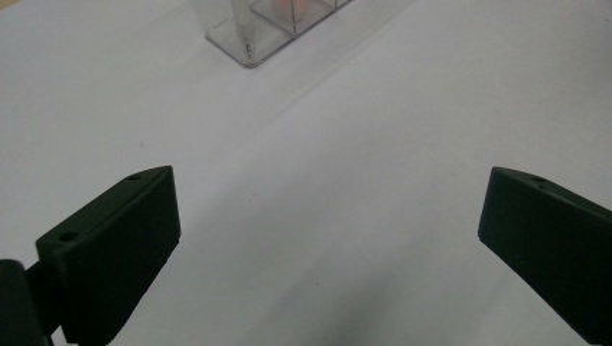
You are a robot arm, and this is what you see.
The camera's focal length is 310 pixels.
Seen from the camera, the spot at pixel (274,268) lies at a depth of 14.5cm.
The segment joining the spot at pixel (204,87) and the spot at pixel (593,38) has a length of 25.5cm.
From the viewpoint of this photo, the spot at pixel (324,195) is 16.2cm away.
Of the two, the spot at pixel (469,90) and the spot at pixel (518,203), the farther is the spot at pixel (469,90).
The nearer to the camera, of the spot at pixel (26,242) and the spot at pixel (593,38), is the spot at pixel (26,242).
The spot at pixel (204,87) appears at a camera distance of 20.8cm.
